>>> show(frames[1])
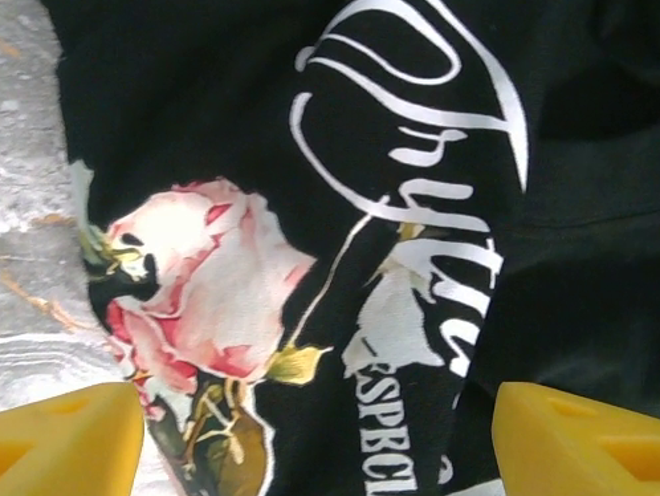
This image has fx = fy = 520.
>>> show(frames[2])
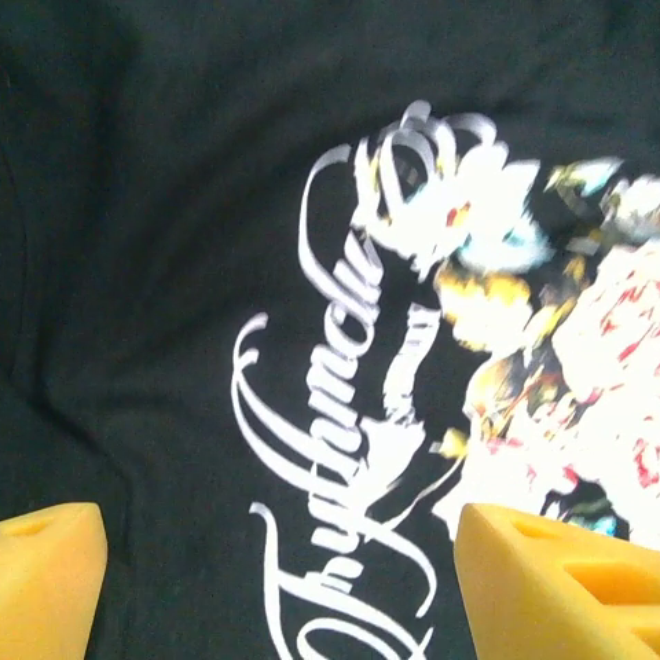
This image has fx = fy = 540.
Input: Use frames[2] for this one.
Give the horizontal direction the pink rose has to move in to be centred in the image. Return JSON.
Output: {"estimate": "left"}
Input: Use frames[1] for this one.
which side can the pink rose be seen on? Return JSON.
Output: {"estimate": "left"}
